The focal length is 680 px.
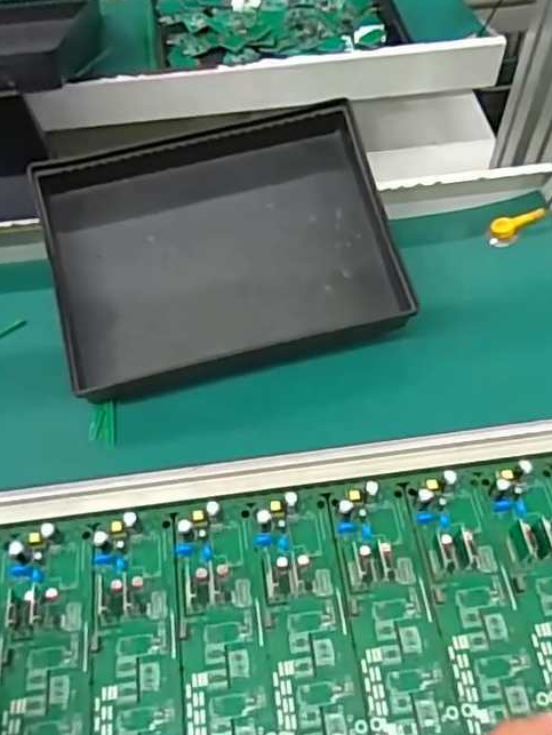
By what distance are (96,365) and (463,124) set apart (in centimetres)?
55.6

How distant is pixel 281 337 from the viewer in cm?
46.7

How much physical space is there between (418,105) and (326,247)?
15.45 inches

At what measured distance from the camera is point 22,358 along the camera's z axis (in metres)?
0.48

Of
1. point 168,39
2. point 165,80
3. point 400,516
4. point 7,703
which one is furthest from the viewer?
point 168,39

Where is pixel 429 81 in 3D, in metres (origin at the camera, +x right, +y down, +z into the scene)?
(0.139, -0.260, 0.623)

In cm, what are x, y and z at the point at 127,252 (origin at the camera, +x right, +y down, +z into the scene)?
(-10.4, -8.1, 47.7)

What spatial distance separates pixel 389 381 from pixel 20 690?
29.9 centimetres

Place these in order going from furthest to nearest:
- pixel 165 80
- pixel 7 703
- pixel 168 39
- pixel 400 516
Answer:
pixel 168 39, pixel 165 80, pixel 400 516, pixel 7 703

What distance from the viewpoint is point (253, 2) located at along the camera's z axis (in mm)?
688

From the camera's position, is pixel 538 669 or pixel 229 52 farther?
pixel 229 52

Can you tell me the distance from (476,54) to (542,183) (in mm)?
161

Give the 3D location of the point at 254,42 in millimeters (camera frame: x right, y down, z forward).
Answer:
(-20, -306, 647)

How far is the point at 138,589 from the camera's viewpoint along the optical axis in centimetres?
39.1

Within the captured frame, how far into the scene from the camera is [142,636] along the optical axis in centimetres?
37.9

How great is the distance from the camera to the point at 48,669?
373 mm

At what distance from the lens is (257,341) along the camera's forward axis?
46.5 centimetres

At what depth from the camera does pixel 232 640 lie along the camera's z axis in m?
0.38

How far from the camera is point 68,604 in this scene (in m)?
0.39

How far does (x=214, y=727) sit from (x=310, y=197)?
0.34m

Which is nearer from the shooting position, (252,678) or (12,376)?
(252,678)

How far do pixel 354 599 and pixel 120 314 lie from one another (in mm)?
239

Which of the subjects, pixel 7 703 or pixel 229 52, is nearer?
pixel 7 703
